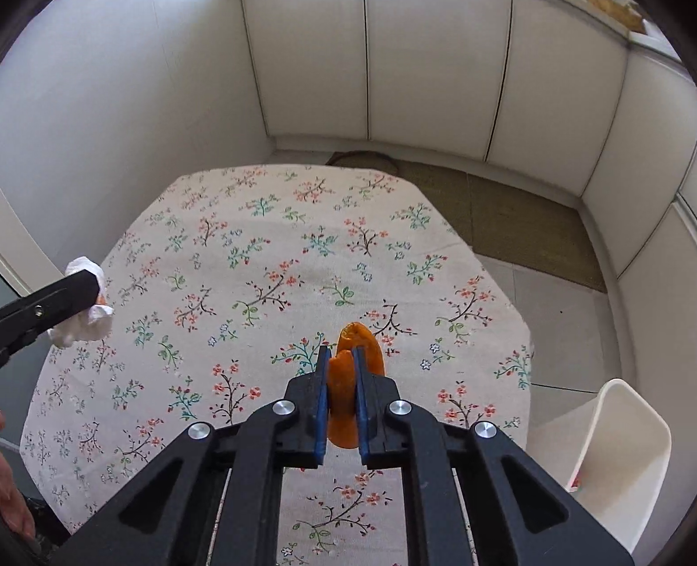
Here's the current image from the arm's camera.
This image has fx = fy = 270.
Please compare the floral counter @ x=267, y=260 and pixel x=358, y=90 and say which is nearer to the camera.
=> The floral counter @ x=267, y=260.
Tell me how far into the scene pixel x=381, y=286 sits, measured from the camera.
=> 27.0 centimetres.
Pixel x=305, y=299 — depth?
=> 26.3 centimetres.
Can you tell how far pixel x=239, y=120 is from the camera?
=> 73.6 centimetres.
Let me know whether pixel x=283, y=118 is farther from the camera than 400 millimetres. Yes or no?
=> Yes.
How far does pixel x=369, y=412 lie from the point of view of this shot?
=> 7.6 centimetres.
